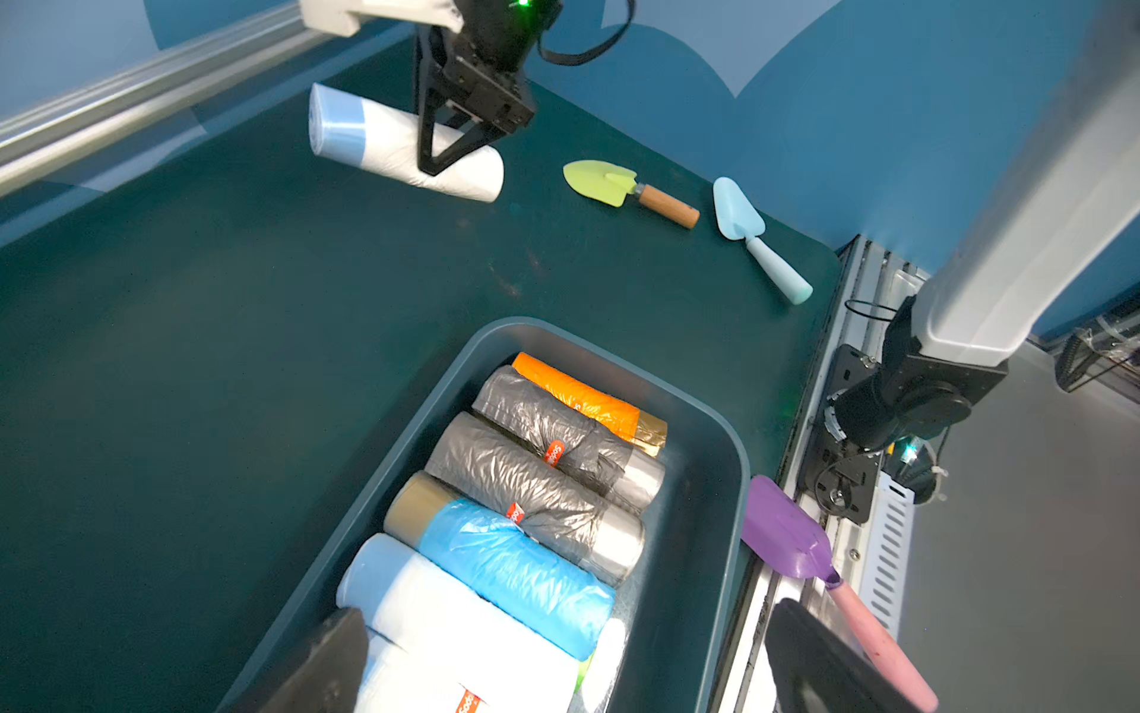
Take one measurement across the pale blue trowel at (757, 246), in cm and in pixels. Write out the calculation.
True size ≈ 19.7 cm
Opposite edges: (713, 187), (800, 303)
Apparent size = √((800 - 713)² + (303 - 187)²) = 145 px
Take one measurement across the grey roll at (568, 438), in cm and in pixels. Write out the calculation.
True size ≈ 14.7 cm
Opposite edges: (483, 384), (655, 494)
Apparent size = √((655 - 483)² + (494 - 384)²) = 204 px
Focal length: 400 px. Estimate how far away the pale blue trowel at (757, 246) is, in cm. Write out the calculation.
Distance from the camera = focal length · true size / apparent size = 400 · 19.7 / 145 = 54.3 cm
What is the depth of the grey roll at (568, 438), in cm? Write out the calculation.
Distance from the camera = focal length · true size / apparent size = 400 · 14.7 / 204 = 28.8 cm
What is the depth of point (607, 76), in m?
0.581
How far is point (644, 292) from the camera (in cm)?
47.8
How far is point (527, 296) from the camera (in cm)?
44.1
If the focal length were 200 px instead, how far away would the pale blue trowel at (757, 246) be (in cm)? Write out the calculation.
Distance from the camera = focal length · true size / apparent size = 200 · 19.7 / 145 = 27.2 cm
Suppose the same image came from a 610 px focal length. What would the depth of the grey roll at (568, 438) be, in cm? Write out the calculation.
Distance from the camera = focal length · true size / apparent size = 610 · 14.7 / 204 = 44.0 cm
